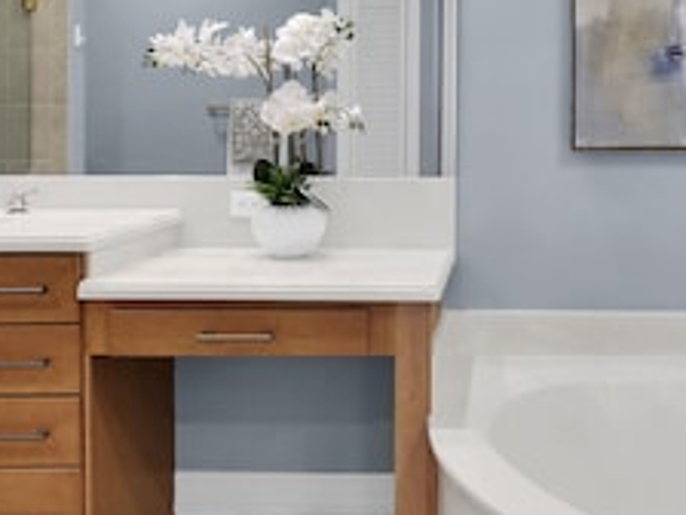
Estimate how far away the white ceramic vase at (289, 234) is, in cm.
234.6
